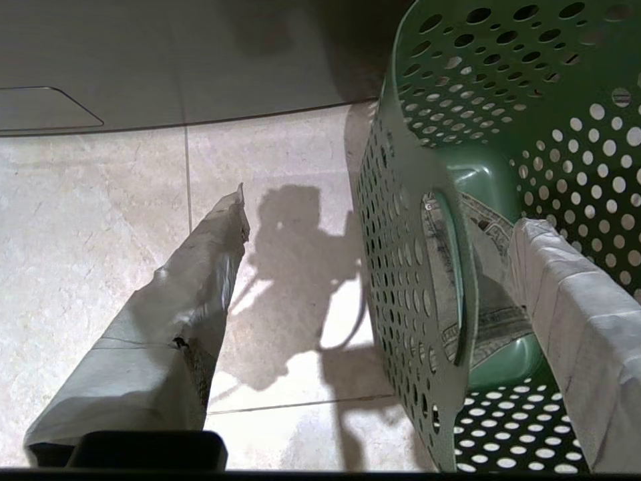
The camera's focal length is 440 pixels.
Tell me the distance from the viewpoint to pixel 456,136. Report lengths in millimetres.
About 537 mm from the camera.
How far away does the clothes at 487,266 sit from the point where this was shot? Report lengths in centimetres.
I'd say 46.8 cm.
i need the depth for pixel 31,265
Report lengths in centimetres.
I'd say 58.5 cm.
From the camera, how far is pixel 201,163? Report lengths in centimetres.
60.7 cm or so.
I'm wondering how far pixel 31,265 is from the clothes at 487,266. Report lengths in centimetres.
Estimated: 57.6 cm.
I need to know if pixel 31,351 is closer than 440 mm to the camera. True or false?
false
